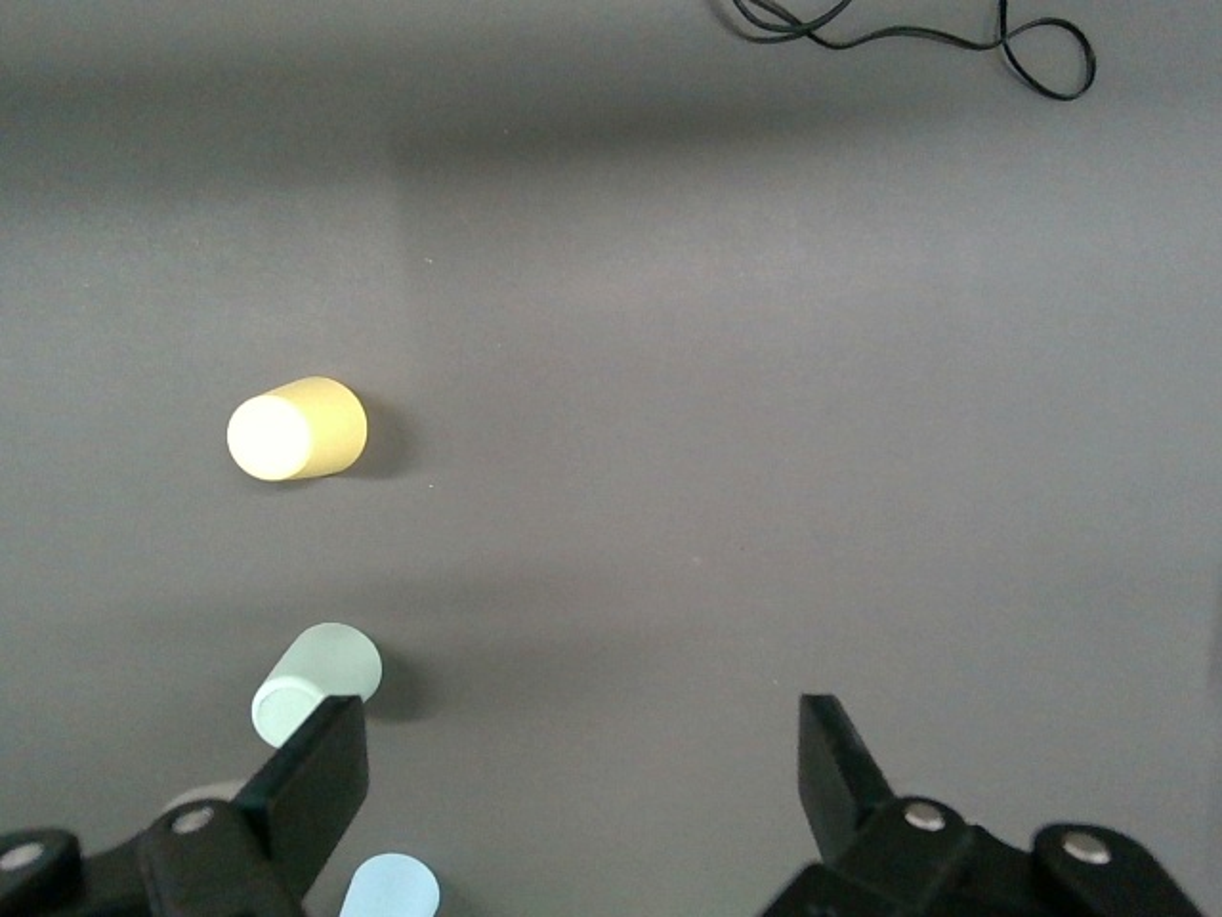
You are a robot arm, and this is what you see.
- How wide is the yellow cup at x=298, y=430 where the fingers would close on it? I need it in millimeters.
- 65mm
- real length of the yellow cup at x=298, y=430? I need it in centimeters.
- 10.0cm
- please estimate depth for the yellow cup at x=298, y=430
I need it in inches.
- 19.2in
